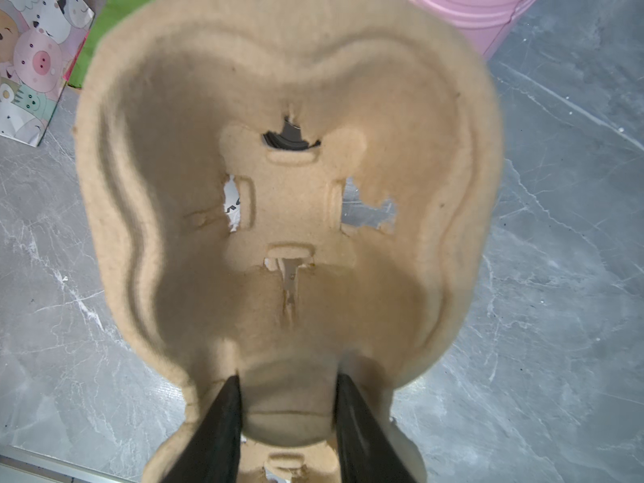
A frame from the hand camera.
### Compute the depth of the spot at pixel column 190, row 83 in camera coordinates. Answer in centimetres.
Roughly 6.5 centimetres

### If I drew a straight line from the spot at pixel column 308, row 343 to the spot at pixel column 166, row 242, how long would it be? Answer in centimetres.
Roughly 5.4 centimetres

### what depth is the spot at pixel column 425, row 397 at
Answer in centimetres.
Roughly 30.2 centimetres

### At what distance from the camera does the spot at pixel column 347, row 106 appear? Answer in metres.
Roughly 0.080 metres

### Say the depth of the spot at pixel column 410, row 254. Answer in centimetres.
Roughly 8.4 centimetres

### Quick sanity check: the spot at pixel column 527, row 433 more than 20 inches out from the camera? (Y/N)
N

